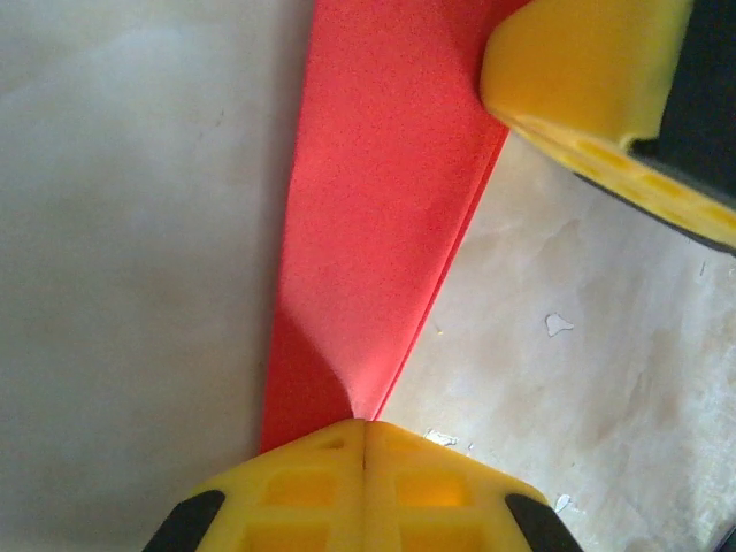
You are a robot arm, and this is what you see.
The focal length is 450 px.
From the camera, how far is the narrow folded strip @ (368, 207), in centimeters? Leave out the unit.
8.3

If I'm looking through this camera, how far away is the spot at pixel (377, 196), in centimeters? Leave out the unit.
8.4

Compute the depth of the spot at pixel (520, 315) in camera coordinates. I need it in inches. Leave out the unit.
4.8

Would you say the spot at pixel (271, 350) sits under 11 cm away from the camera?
yes

